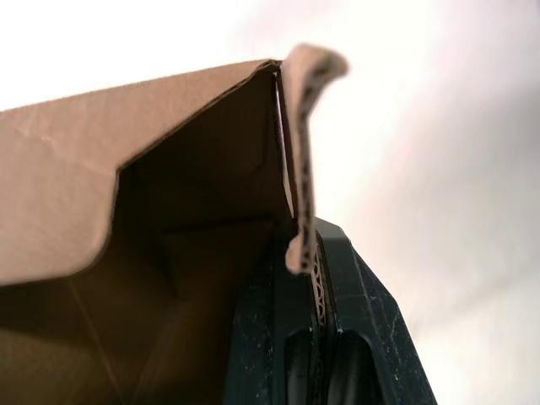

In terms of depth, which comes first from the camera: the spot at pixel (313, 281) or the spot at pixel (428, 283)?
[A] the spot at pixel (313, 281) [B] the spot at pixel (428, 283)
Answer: A
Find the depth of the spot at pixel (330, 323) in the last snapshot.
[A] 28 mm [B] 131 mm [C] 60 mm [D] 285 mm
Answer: C
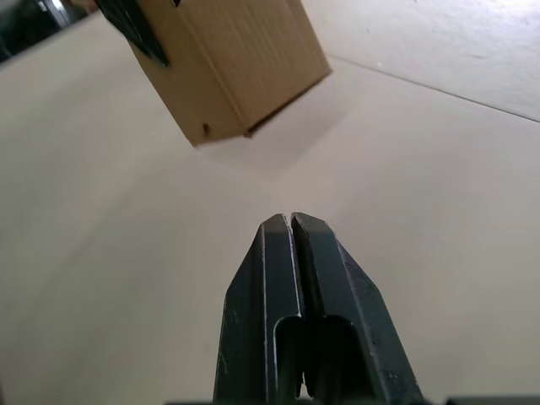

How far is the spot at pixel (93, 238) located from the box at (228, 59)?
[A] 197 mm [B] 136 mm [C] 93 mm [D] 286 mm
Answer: A
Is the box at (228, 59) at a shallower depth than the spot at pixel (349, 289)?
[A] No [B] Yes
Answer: A
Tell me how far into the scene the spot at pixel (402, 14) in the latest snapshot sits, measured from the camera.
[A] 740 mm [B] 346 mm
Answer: B
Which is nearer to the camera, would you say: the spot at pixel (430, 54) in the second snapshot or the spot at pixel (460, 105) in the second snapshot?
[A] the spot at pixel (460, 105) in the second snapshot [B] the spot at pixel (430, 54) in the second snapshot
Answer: A
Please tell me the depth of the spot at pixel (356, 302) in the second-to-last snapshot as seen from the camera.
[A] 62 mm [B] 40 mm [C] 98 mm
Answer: A
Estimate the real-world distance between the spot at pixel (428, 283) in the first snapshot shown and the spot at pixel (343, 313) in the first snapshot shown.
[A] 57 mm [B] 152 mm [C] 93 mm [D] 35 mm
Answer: B
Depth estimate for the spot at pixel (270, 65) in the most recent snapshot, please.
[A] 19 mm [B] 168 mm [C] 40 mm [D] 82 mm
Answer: B
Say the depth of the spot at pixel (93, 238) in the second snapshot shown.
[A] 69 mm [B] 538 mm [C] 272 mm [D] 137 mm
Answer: C
